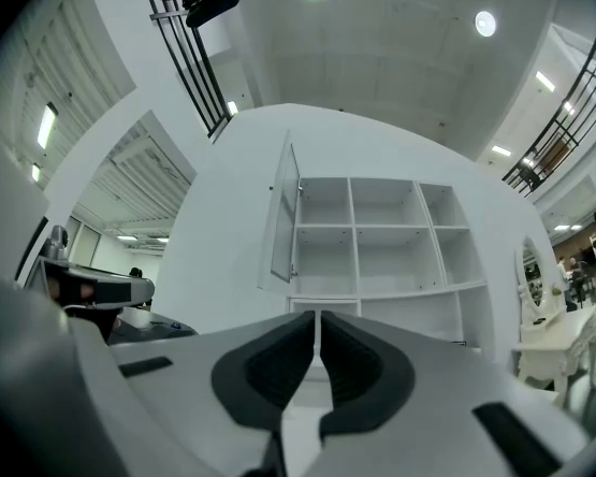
Input: distance from camera to the point at (195, 282)?
Options: 1.00 m | 0.64 m | 0.41 m | 1.57 m
Output: 1.00 m
Input: is the point at (434, 120) more distant from the lens than the point at (307, 212)
Options: No | Yes
Output: Yes
Input: What's the distance to the point at (166, 219) from the camera position?
Options: 1.52 m | 5.53 m | 2.90 m | 0.79 m
Output: 2.90 m
Input: which one is more distant the point at (270, 138) or the point at (439, 123)
Options: the point at (439, 123) | the point at (270, 138)
Output: the point at (439, 123)
Input: Work out how far the point at (250, 228) is from the camera's viewpoint.
Options: 1.11 m | 0.66 m
Output: 1.11 m
